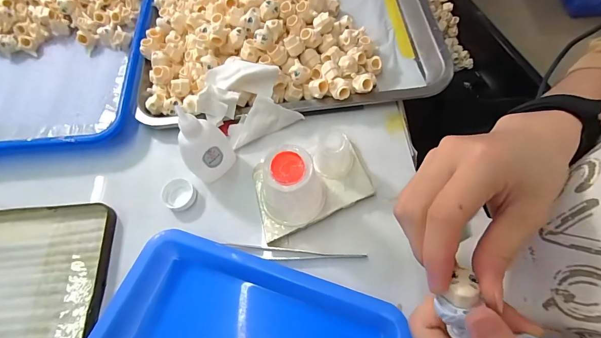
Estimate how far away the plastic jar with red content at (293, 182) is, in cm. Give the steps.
Opposite edges: (294, 146), (294, 228)
Actual size across the view ~ 6.8 cm
Size in pixels = 228 - 146 = 82 px
Focal length ~ 320 px
Distance from the camera = focal length * actual size / size in pixels = 320 * 6.8 / 82 = 26.5 cm
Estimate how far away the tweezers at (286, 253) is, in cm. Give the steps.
Opposite edges: (223, 245), (367, 257)
Actual size across the view ~ 12.4 cm
Size in pixels = sqrt((367 - 223)**2 + (257 - 245)**2) = 144 px
Distance from the camera = focal length * actual size / size in pixels = 320 * 12.4 / 144 = 27.6 cm
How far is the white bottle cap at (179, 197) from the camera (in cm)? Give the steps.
Opposite edges: (161, 195), (197, 195)
Actual size across the view ~ 3.4 cm
Size in pixels = 197 - 161 = 36 px
Distance from the camera = focal length * actual size / size in pixels = 320 * 3.4 / 36 = 30.2 cm
